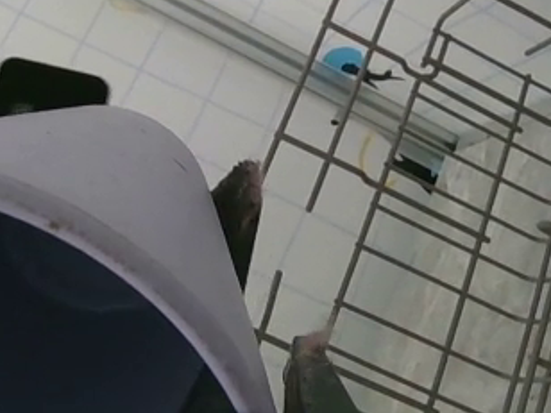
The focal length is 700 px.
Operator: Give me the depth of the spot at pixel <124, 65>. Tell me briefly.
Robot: Somewhere near 31.8 inches.
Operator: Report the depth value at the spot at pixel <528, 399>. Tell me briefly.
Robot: 20.1 inches from the camera.
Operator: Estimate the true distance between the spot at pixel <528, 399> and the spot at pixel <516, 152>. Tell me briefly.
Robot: The distance is about 10.1 inches.
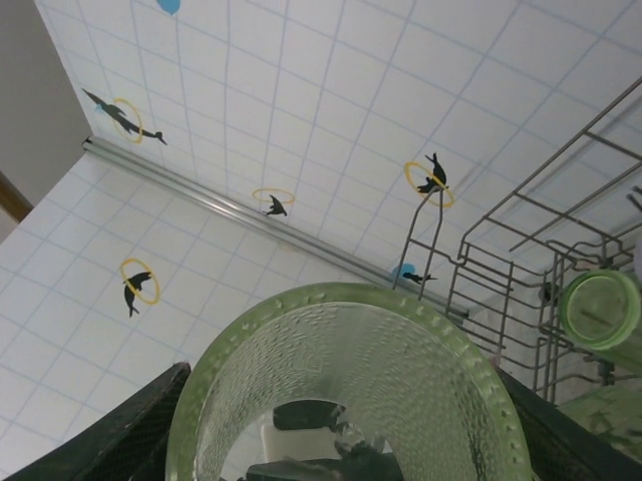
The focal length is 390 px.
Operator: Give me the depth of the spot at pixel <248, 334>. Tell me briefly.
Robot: Somewhere near 3.1 inches.
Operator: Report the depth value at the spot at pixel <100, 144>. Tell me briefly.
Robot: 34.9 inches from the camera.
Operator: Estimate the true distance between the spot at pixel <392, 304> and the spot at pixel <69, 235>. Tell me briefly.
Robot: The distance is about 36.2 inches.
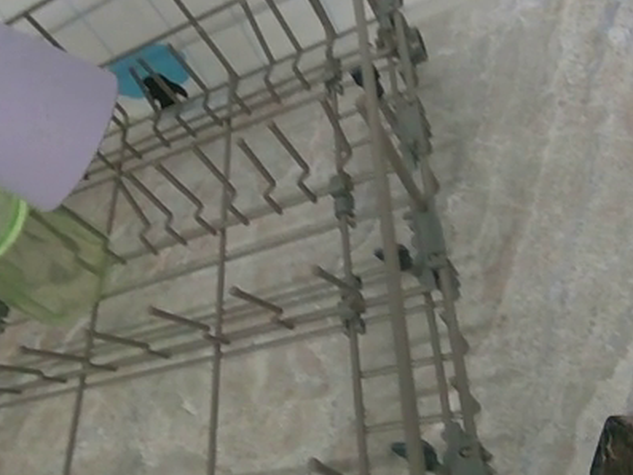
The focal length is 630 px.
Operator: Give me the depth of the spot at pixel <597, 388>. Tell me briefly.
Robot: Somewhere near 12.2 inches.
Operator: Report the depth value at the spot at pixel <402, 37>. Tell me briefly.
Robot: 15.0 inches from the camera.
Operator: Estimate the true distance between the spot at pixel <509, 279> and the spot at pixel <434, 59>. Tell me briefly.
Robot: The distance is about 7.7 inches.
